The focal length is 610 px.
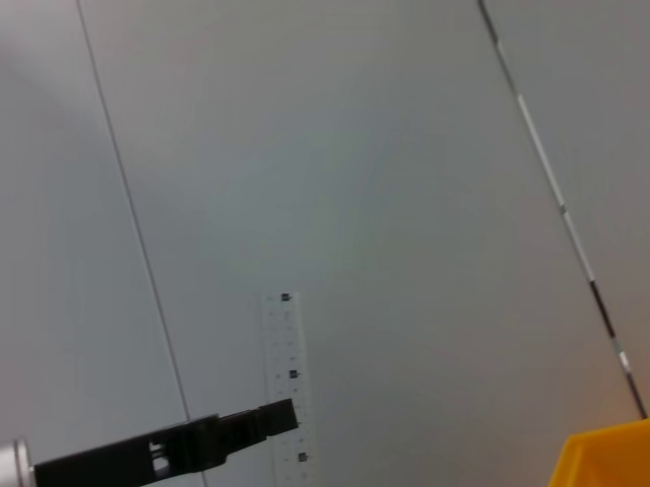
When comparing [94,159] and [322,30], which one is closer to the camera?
[322,30]

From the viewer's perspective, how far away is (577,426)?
0.440 metres

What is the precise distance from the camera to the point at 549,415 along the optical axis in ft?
1.473

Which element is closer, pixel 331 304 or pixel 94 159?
pixel 331 304

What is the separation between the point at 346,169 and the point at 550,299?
19.6 cm

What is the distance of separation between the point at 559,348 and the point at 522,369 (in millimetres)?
31

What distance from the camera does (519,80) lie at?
18.10 inches

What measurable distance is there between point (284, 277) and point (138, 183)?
0.210 metres

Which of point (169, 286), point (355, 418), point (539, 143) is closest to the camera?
point (539, 143)

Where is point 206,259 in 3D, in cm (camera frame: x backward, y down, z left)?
(-60.8, 1.4, 12.4)

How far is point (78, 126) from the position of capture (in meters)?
0.703

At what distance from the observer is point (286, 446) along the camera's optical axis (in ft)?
1.845

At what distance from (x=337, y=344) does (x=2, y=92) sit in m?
0.559

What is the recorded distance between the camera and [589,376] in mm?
436

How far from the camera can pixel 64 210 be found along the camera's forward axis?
72.2cm

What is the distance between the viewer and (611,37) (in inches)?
16.96

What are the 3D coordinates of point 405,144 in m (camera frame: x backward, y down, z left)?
(-0.501, -0.082, -0.060)

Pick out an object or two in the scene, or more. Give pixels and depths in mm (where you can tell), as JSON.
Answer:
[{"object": "trash can", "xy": [604, 463], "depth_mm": 412}, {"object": "clear ruler", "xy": [283, 355]}]
